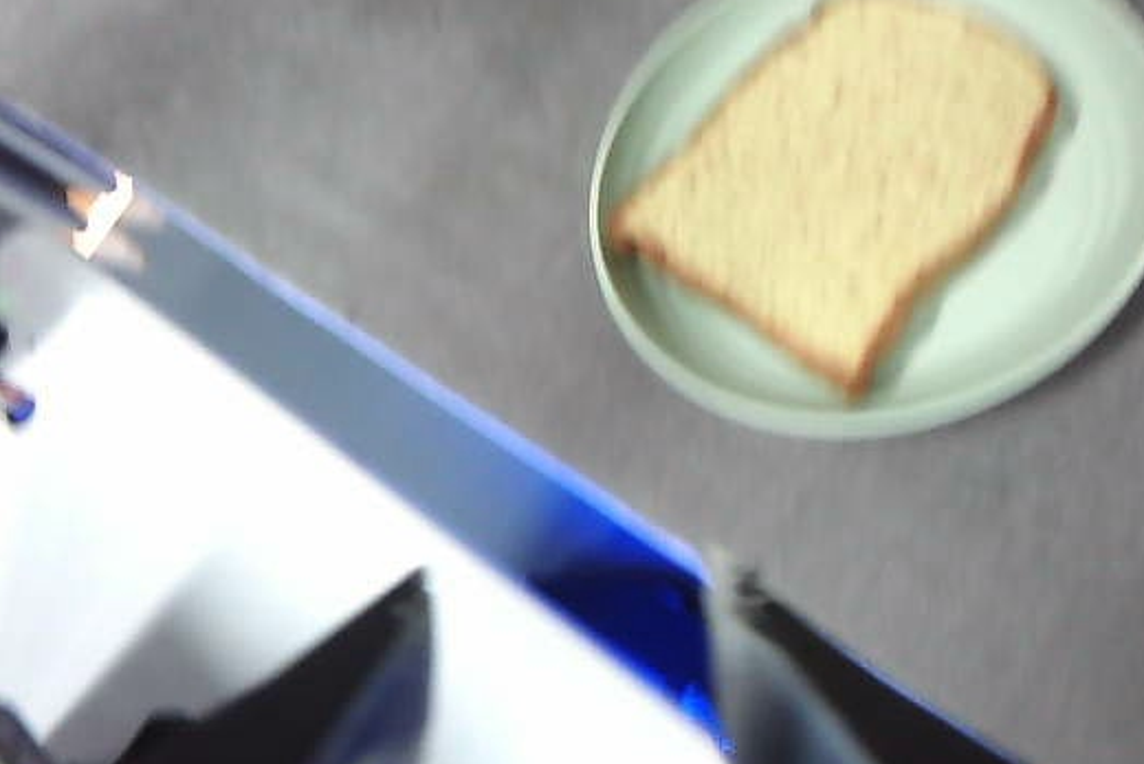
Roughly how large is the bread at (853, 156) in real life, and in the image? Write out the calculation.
True size ≈ 13.5 cm
Opposite edges: (732, 310), (968, 13)
Size in pixels = √((968 − 732)² + (310 − 13)²) = 379 px
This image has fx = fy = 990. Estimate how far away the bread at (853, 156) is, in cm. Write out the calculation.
Distance from the camera = focal length × true size ÷ size in pixels = 990 × 13.5 ÷ 379 = 35.3 cm
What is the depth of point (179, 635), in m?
0.441
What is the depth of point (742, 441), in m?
0.361
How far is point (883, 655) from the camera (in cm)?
32.2
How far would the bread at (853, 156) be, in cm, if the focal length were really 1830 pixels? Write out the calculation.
Distance from the camera = focal length × true size ÷ size in pixels = 1830 × 13.5 ÷ 379 = 65.2 cm
